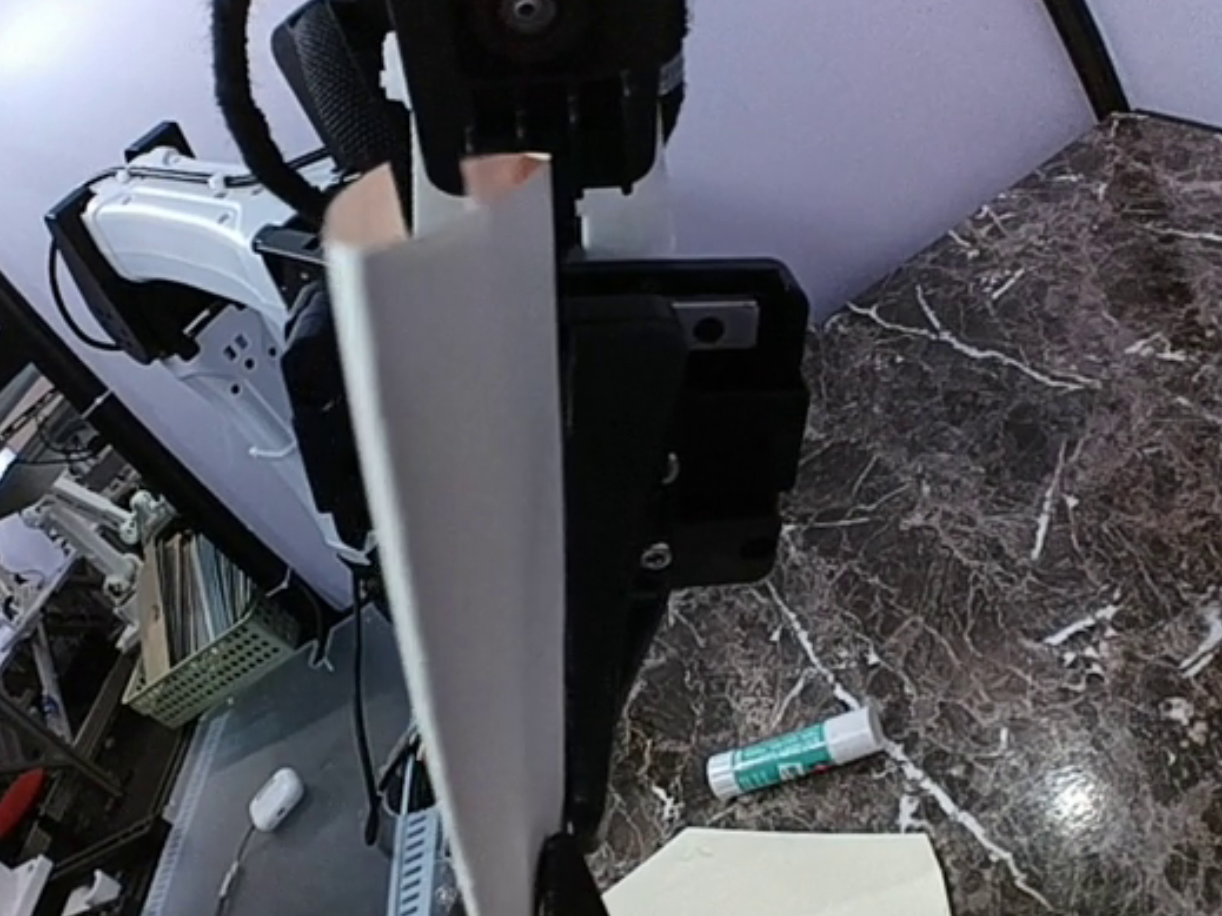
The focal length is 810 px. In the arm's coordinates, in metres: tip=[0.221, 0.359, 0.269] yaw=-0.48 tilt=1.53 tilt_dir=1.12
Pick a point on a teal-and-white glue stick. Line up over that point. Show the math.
Teal-and-white glue stick: at (846, 738)
Where the gripper would land: below the image
Gap right in the image: about 0.009 m
Gap up in the image: about 0.183 m
Image right, in the arm's axes = (cos(yaw), sin(yaw)) = (cos(-0.48), sin(-0.48)) = (0.887, -0.462)
Image up, in the arm's axes = (-sin(yaw), cos(yaw)) = (0.462, 0.887)
Move = gap right * image right + gap up * image up = 0.009 * (0.887, -0.462) + 0.183 * (0.462, 0.887) = (0.093, 0.158) m
Target = tip + move = (0.221, 0.359) + (0.093, 0.158) = (0.314, 0.517) m
Length of the move = sqrt(0.093^2 + 0.158^2) = 0.183 m
Lined up already (within 0.02 m)? 0.183 >= 0.02, so no
